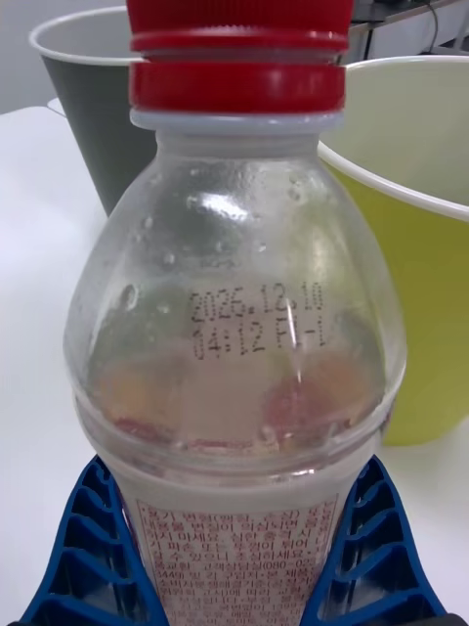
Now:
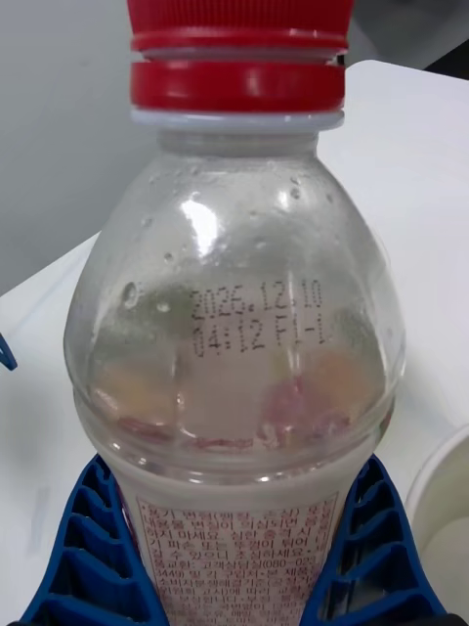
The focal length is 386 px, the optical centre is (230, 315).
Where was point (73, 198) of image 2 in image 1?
out of view
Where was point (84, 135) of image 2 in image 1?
out of view
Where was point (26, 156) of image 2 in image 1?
out of view
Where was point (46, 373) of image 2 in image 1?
out of view
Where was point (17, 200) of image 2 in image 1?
out of view
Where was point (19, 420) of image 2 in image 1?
out of view
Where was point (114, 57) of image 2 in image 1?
out of view
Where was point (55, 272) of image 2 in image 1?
out of view
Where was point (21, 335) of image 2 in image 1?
out of view
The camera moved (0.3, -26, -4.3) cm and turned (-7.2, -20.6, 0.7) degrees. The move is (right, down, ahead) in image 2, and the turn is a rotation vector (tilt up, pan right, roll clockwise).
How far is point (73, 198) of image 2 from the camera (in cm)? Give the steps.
Match in image 1: out of view, so can't triangulate
Depth by eye ≈ 161.6 cm
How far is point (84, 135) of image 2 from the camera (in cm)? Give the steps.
Match in image 1: out of view, so can't triangulate
Depth by eye ≈ 150.3 cm
